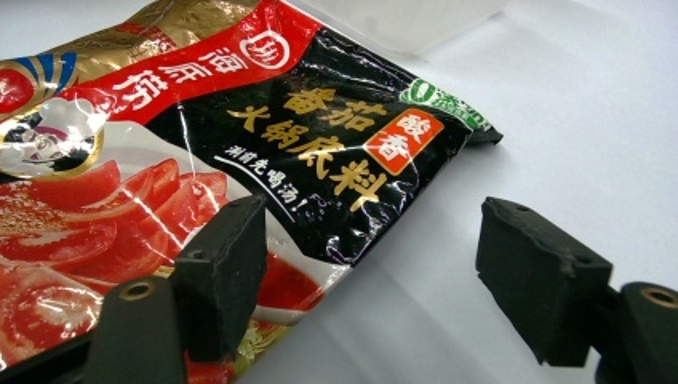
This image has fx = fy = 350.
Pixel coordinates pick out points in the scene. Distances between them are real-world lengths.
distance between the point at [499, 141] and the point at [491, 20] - 129 millimeters.
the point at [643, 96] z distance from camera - 201 millimeters.
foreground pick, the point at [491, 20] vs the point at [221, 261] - The point at [221, 261].
